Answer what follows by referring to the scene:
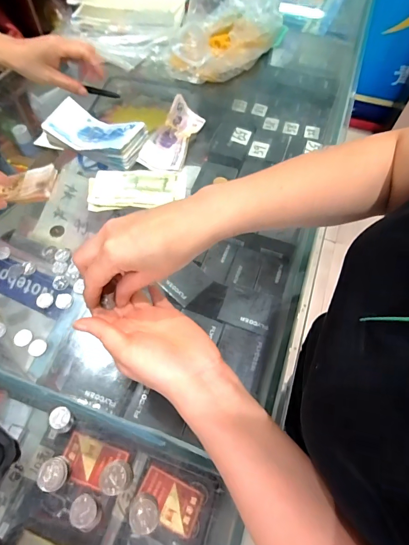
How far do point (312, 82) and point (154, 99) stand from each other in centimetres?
41.9

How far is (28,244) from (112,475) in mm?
486

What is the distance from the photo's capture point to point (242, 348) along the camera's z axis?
1.412ft

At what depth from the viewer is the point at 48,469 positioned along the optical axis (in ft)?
0.932

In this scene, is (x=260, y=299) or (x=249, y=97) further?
(x=249, y=97)

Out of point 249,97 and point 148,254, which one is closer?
point 148,254

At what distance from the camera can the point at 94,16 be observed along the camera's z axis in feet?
2.133

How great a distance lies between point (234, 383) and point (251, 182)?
0.581 ft

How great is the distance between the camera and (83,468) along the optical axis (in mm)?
450

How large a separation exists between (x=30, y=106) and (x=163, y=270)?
160.3cm

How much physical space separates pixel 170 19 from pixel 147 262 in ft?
1.947

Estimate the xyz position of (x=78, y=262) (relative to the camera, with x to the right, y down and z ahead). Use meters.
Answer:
(-0.114, -0.009, 0.300)

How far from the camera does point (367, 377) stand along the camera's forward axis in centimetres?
20.9

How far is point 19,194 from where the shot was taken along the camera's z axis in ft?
1.392

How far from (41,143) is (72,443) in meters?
0.440

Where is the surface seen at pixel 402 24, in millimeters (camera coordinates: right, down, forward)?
(951, -1195, 1603)

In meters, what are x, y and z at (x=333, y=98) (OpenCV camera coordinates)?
(0.279, -0.376, 0.720)

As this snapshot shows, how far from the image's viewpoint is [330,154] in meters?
0.318

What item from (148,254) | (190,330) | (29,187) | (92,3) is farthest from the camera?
(92,3)

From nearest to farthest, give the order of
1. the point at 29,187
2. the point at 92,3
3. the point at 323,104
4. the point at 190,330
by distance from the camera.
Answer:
the point at 190,330 < the point at 29,187 < the point at 92,3 < the point at 323,104

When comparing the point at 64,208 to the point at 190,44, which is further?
the point at 64,208

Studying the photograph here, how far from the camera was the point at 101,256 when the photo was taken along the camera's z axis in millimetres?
271

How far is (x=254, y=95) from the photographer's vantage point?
72.9cm
